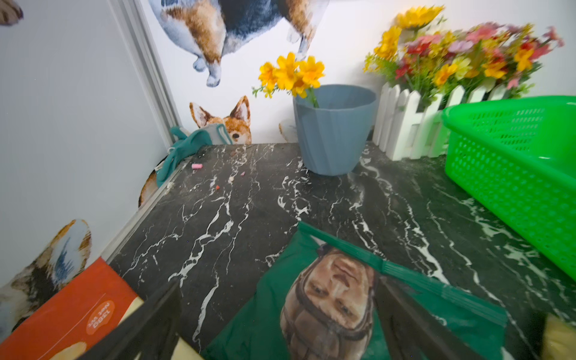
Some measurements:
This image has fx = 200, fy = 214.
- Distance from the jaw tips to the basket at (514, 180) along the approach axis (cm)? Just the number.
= 14.3
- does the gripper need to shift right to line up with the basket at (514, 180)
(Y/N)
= Y
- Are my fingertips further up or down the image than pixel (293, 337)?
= up
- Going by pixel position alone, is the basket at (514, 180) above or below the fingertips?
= above
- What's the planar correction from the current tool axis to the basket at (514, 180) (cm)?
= 26.9 to the right, 2.2 down
